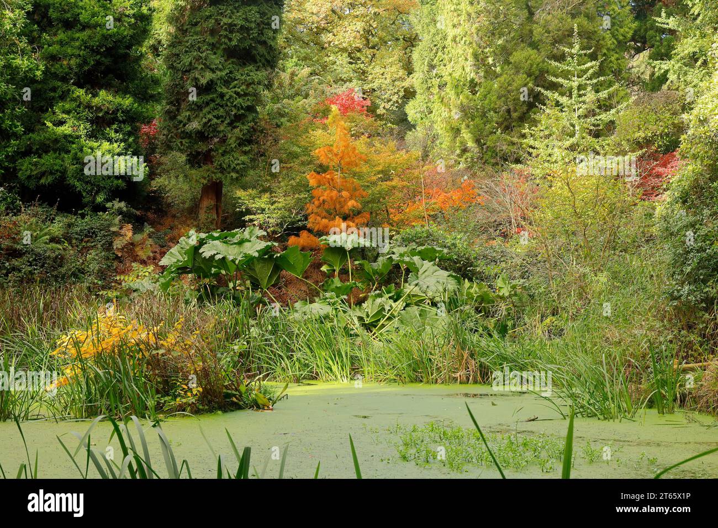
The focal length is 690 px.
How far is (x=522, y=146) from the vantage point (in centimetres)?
1650

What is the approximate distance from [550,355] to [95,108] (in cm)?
1144

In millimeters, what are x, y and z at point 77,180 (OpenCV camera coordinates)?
(-5464, -1625, 13391)

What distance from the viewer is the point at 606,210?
8.11 m

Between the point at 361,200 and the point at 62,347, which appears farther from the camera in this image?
the point at 361,200

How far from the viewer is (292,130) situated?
14.7m

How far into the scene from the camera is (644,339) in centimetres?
496

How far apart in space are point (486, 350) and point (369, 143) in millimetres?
9696

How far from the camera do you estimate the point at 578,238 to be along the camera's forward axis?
25.8ft

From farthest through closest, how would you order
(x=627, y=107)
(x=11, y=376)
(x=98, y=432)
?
1. (x=627, y=107)
2. (x=11, y=376)
3. (x=98, y=432)

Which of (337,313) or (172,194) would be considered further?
(172,194)

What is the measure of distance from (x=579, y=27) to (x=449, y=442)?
1677 cm

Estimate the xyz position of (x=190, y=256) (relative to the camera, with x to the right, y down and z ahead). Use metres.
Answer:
(-1.86, -0.08, 7.61)

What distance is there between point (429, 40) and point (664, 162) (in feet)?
28.1

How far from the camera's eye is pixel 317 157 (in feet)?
45.2

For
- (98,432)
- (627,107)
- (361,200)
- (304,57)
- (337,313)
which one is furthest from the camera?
(304,57)

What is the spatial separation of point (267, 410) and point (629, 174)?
376 inches

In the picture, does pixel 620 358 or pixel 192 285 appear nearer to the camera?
pixel 620 358

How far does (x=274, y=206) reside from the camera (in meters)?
13.4

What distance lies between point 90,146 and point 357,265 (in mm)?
5758

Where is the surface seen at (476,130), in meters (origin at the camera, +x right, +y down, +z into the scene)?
(3.05, -3.45, 17.86)

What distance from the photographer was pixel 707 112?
673 centimetres
